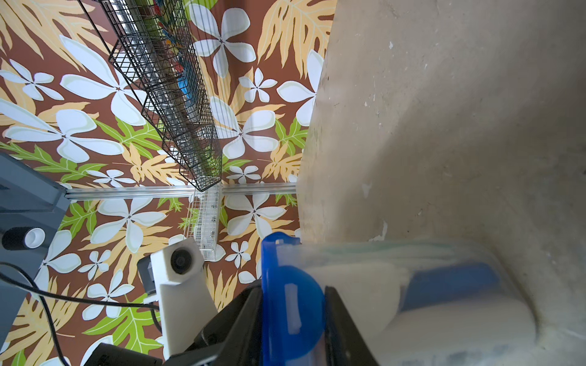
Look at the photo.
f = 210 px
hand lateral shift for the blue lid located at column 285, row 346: Left 0.3 centimetres
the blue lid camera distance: 7.8 centimetres
